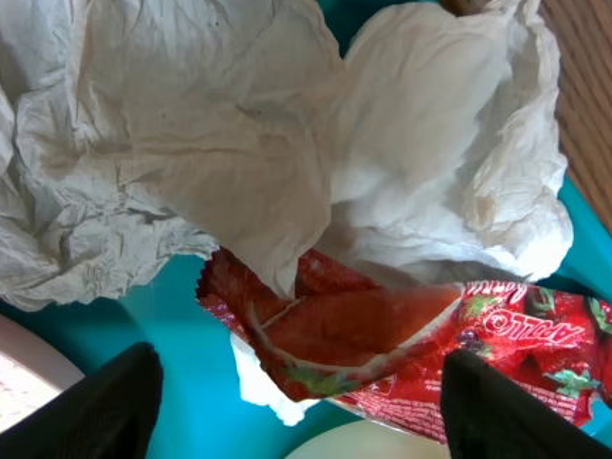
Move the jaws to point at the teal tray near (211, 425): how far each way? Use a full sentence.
Aligning the claw with the teal tray in the tool frame takes 3.2 cm to the left and 7.1 cm down.
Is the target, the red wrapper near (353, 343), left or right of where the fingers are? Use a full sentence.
The side of the gripper that the red wrapper is on is the right.
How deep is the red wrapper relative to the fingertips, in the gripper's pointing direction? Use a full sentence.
The axial distance from the jaws to the red wrapper is 1.4 cm.
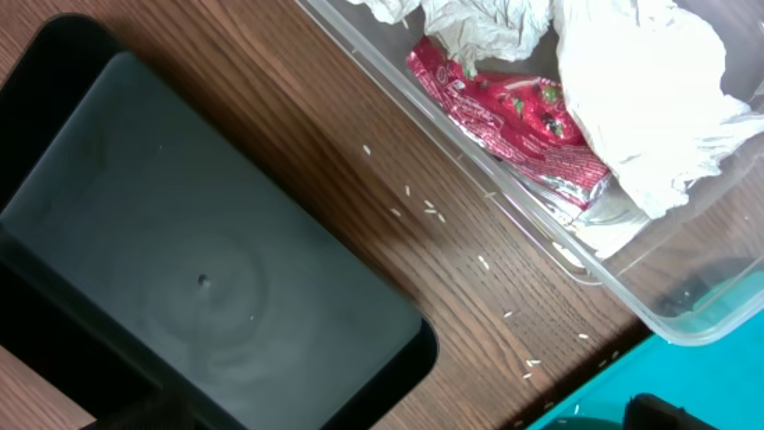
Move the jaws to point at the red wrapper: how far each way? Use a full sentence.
Aligning the claw with the red wrapper in the tool frame takes 5.0 cm to the right and 3.6 cm up.
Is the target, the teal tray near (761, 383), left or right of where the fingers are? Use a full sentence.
The side of the gripper that the teal tray is on is the right.
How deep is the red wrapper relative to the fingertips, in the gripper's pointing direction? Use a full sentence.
The axial distance from the jaws to the red wrapper is 17.0 cm.
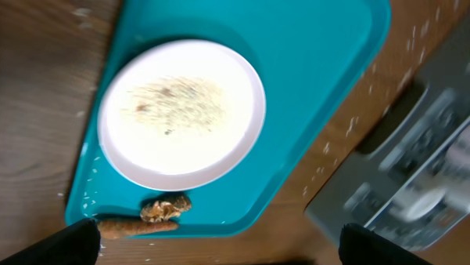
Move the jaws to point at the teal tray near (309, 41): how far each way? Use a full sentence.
Aligning the claw with the teal tray in the tool frame takes 10.7 cm to the right and 4.6 cm up.
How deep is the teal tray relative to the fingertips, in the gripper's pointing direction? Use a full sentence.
The axial distance from the jaws to the teal tray is 25.6 cm.
